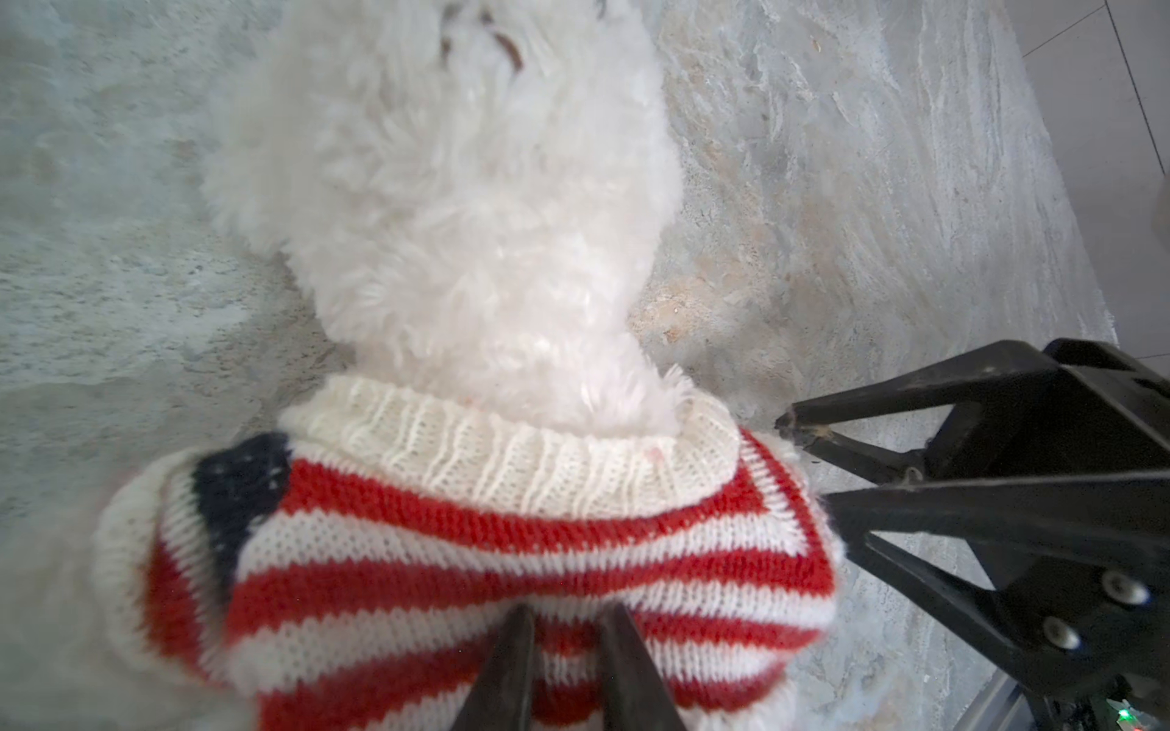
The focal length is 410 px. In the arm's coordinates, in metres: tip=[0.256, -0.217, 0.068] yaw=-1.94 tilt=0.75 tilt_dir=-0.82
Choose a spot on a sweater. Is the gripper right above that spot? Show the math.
Sweater: at (506, 526)
Spot straight below the gripper: (561, 625)
Gap right in the image ≈ -0.016 m
Gap up in the image ≈ 0.023 m
Image right, in the arm's axes = (cos(yaw), sin(yaw)) = (cos(-1.94), sin(-1.94)) = (-0.361, -0.933)
Image up, in the arm's axes = (-sin(yaw), cos(yaw)) = (0.933, -0.361)
Move = gap right * image right + gap up * image up = -0.016 * (-0.361, -0.933) + 0.023 * (0.933, -0.361) = (0.027, 0.007) m
Goal = tip + move = (0.256, -0.217) + (0.027, 0.007) = (0.283, -0.210) m
Length of the move = sqrt(0.027^2 + 0.007^2) = 0.028 m
Lined up (within 0.02 m)? 0.028 >= 0.02, so no
